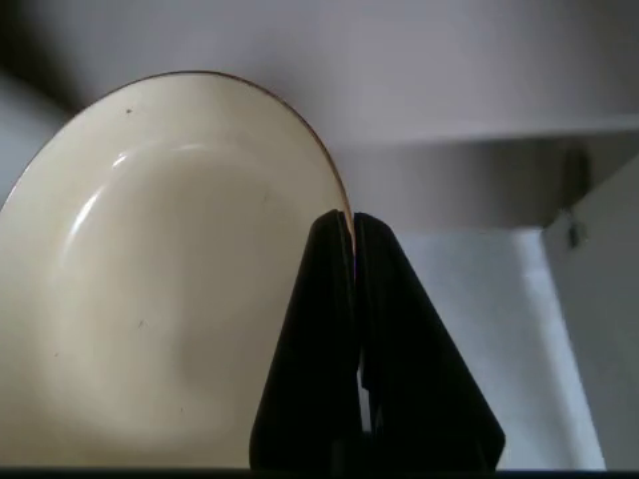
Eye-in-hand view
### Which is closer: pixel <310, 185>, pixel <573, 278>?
Pixel <310, 185>.

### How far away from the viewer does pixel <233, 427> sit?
152 mm.

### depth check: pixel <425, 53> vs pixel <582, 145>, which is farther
Pixel <582, 145>.

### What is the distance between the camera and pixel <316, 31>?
351 mm.

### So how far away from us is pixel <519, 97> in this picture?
302 mm.

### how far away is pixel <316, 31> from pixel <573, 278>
350 mm.

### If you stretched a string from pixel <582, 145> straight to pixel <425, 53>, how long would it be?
193 mm.

